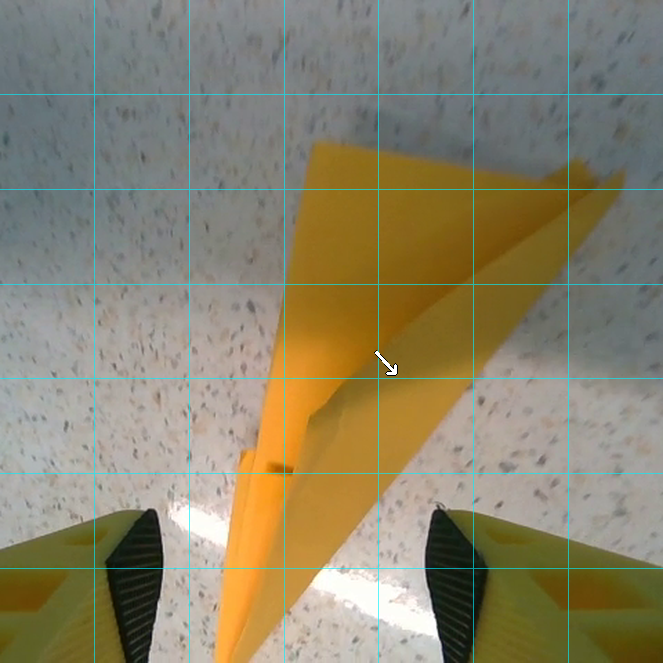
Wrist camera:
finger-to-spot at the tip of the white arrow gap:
7.5 cm
